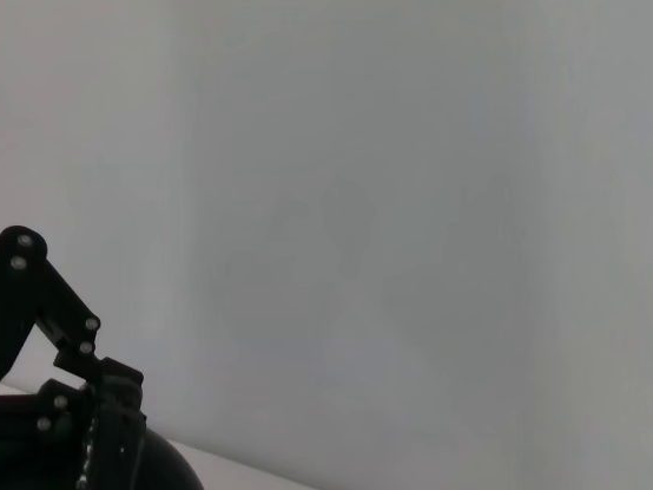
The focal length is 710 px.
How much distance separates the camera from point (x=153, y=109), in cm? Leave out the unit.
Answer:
52.8
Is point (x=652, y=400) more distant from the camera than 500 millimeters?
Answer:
no
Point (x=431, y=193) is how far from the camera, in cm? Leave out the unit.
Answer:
40.9
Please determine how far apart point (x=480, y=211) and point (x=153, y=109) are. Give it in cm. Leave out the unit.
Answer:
26.4
